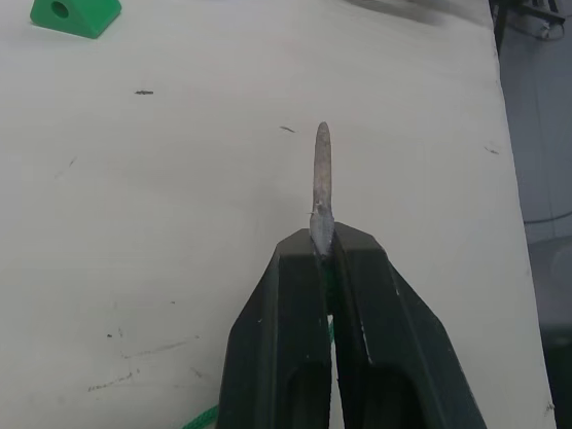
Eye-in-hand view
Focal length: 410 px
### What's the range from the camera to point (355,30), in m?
0.234 m

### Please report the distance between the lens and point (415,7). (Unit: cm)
26.5 cm

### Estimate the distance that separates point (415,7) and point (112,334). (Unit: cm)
26.7 cm

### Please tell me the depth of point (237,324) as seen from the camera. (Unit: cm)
7.0 cm

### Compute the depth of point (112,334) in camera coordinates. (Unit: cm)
11.1 cm

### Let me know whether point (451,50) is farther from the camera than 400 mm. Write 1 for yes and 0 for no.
0

